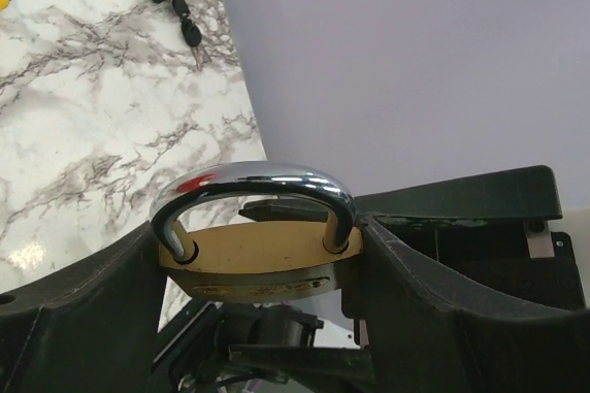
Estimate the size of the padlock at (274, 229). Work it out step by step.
Physical size ≈ 5.4 cm
Edge pixels: (161, 245), (354, 218)
Size in pixels = √((354 − 161)² + (245 − 218)²) = 195 px
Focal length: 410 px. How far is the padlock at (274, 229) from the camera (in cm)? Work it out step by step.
Distance = focal length × physical size / size in pixels = 410 × 5.4 / 195 = 11.4 cm
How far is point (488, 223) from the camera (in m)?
0.161
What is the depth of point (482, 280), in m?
0.168
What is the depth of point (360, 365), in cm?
14.0
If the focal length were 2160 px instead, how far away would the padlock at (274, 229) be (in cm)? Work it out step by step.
Distance = focal length × physical size / size in pixels = 2160 × 5.4 / 195 = 59.8 cm
